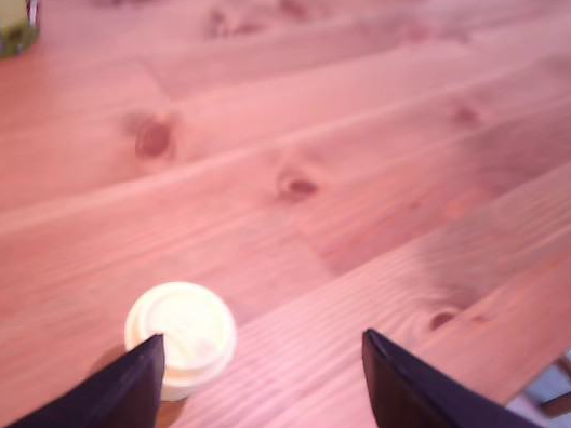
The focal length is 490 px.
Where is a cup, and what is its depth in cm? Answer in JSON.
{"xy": [189, 315], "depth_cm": 16.8}
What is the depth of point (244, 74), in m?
0.316
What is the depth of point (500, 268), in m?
0.269
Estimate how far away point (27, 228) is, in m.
0.217
